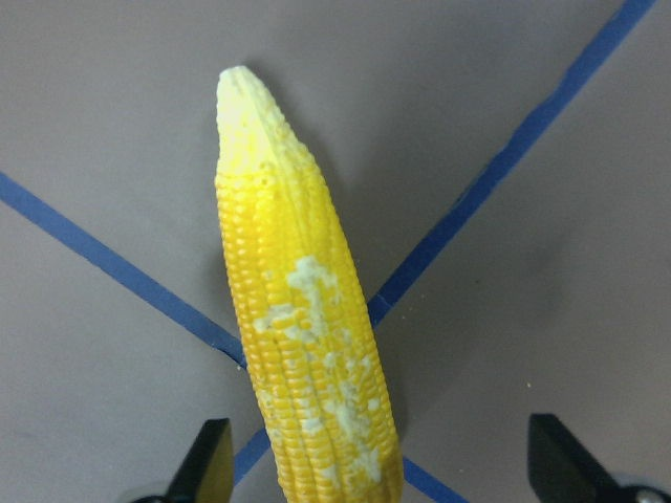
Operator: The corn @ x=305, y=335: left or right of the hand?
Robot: left
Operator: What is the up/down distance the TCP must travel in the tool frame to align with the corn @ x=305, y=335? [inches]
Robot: up: 1.2
